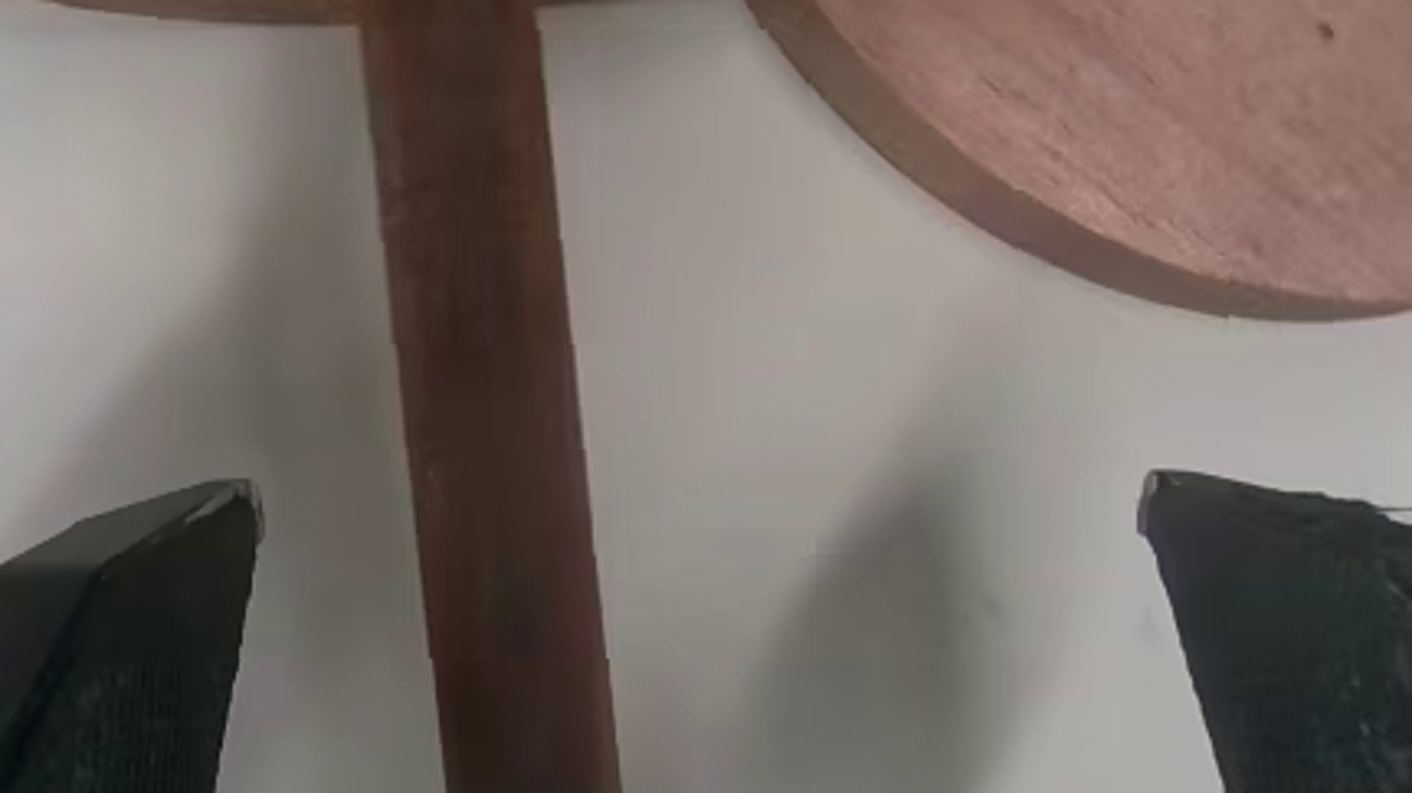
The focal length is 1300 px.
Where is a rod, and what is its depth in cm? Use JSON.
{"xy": [486, 598], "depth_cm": 8.5}
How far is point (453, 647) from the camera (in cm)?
8.6
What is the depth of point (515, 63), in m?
0.089
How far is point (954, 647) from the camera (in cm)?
12.3
